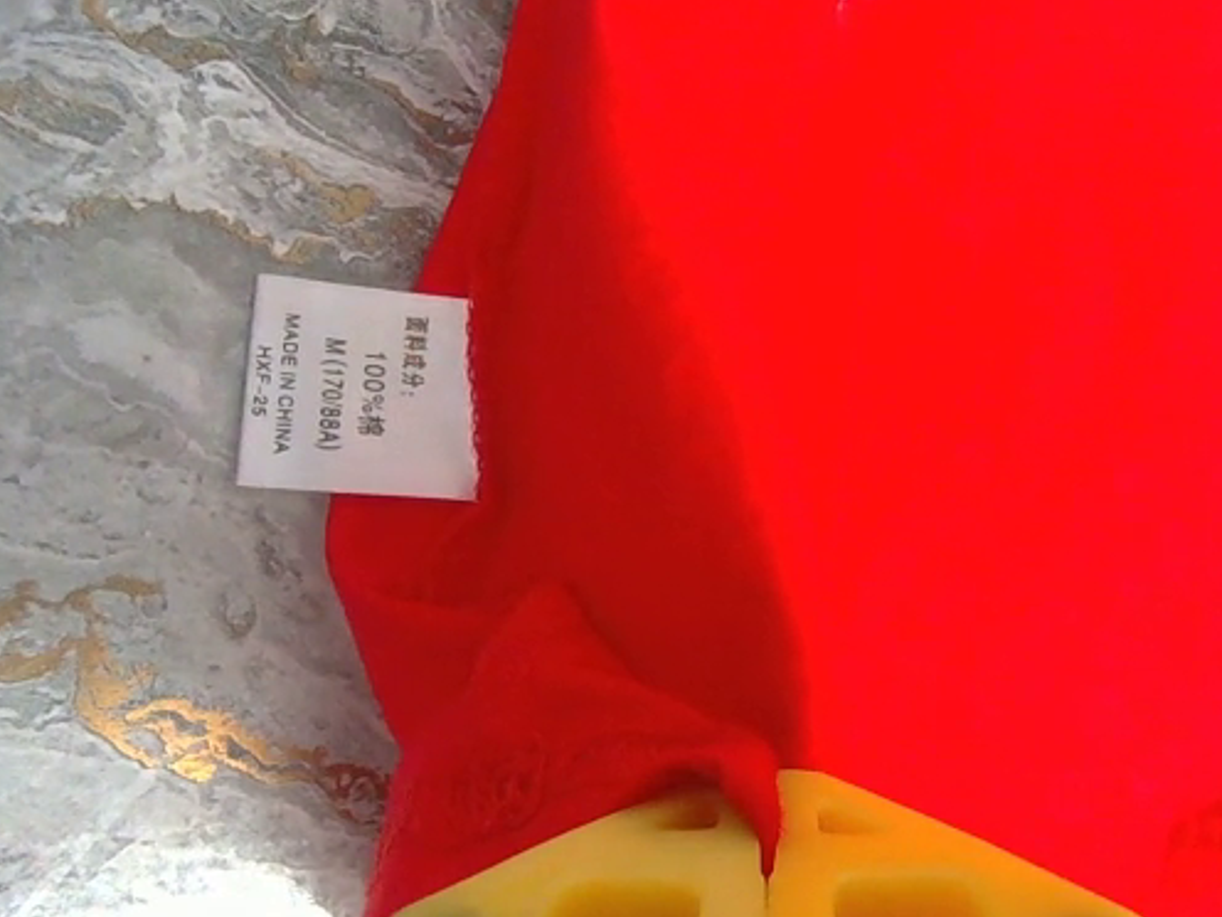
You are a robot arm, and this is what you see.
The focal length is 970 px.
the white care label_width ... 1.2 inches
farther one between the white care label and the red cloth ... the red cloth
